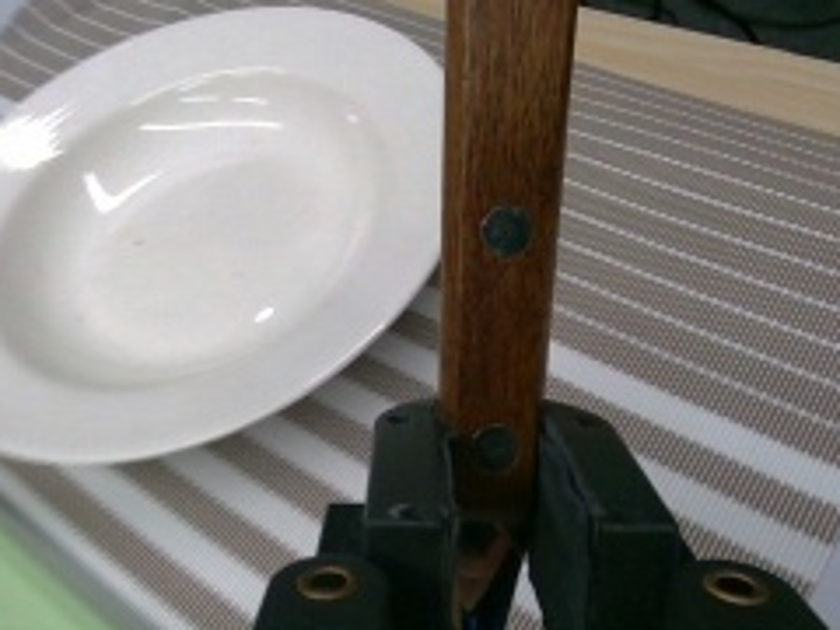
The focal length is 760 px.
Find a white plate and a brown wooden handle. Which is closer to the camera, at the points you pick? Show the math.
White plate: at (173, 246), depth ~ 29.1 cm
Brown wooden handle: at (509, 50), depth ~ 7.6 cm
Compare the depths: 7.6 < 29.1
Closer to the camera: brown wooden handle
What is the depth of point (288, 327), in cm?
25.2
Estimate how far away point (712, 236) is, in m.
0.254
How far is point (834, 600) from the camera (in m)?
0.190
